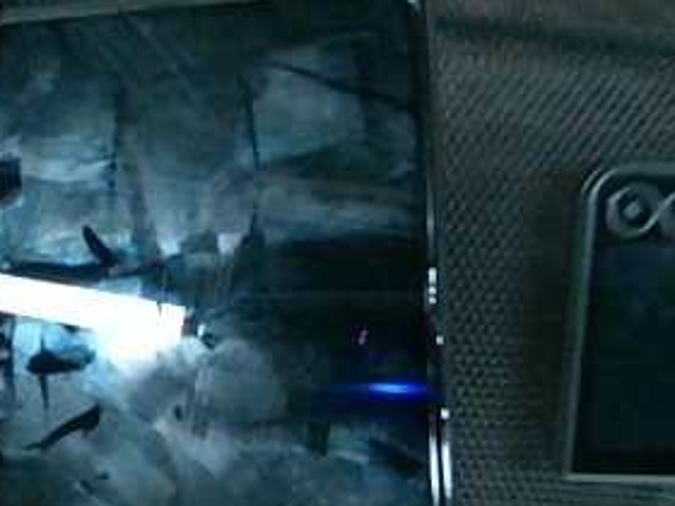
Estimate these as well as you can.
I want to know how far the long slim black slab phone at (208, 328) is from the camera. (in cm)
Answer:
I'd say 13.9cm.
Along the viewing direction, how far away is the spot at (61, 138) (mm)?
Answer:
Depth: 140mm.
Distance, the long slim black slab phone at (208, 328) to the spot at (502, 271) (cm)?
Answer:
About 12.1cm, straight-line.
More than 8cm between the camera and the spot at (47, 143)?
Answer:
Yes.
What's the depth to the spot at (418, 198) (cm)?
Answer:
13.8cm from the camera.
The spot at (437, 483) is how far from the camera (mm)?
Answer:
Roughly 138mm from the viewpoint.
